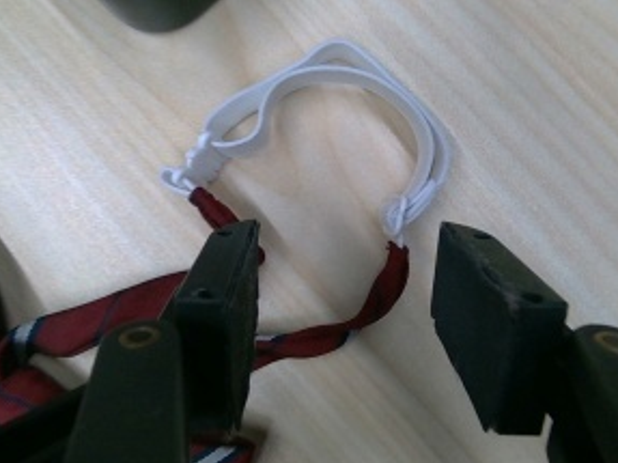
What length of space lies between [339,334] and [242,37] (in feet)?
0.307

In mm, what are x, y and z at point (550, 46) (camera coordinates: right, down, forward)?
(72, -55, 138)

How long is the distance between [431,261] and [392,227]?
0.61 inches

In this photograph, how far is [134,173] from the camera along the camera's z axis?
5.58 inches

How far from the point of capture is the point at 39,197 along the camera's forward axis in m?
0.142

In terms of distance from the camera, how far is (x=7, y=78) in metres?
0.142

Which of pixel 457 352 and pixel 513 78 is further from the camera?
pixel 513 78

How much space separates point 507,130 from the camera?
139 millimetres

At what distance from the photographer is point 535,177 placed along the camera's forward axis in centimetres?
13.9

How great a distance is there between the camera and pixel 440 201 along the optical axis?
0.459 ft

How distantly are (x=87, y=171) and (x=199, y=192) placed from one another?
37 millimetres

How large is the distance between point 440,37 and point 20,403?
159 millimetres

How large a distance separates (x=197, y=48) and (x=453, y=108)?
0.261 ft

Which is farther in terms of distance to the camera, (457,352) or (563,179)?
(563,179)

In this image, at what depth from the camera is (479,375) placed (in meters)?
0.081

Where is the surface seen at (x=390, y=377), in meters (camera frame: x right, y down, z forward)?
(0.024, 0.043, 0.140)

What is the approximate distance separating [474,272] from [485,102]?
76 millimetres

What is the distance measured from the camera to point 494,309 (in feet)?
0.249

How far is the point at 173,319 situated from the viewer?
0.233ft

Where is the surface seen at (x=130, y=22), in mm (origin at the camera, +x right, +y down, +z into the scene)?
(-53, -62, 135)
